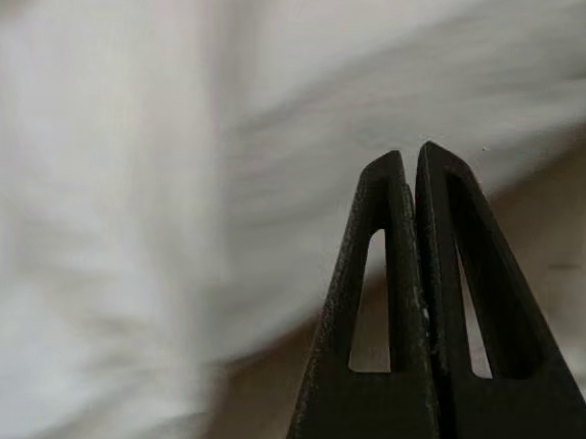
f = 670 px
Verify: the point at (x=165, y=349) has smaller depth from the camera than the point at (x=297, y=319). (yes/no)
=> yes
